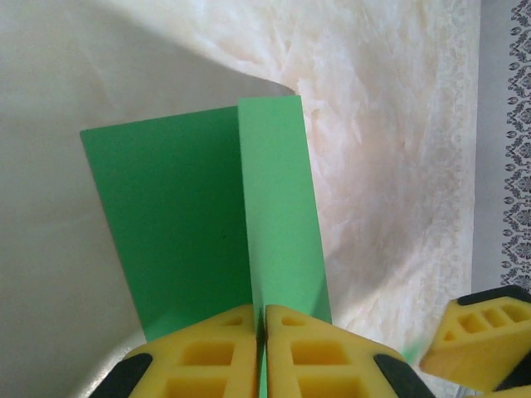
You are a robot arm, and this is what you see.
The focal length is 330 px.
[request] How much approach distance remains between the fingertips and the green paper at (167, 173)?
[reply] About 18 millimeters.
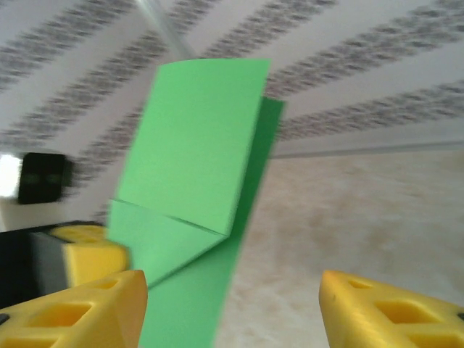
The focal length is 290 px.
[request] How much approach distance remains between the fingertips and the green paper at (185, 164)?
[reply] About 96 millimeters.
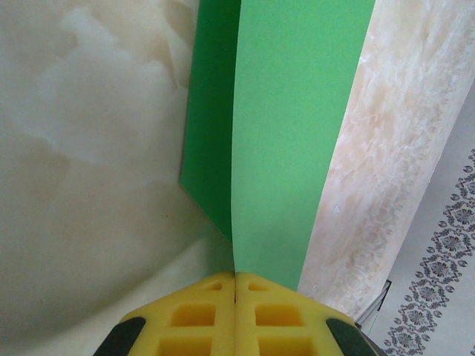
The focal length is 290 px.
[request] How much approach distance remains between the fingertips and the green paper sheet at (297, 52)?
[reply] About 32 millimeters.
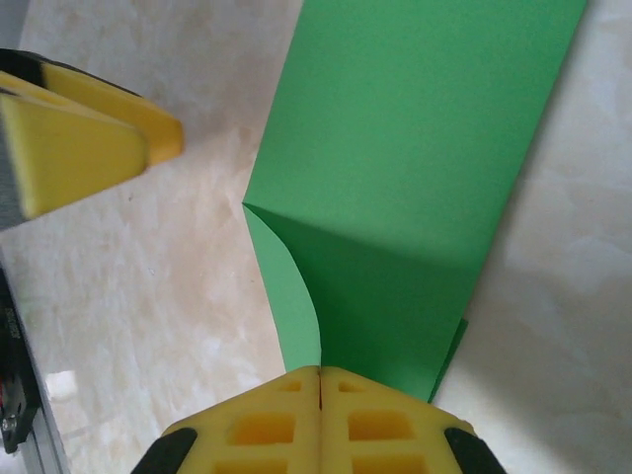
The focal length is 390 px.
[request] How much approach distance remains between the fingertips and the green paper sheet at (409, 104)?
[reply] About 65 millimeters.
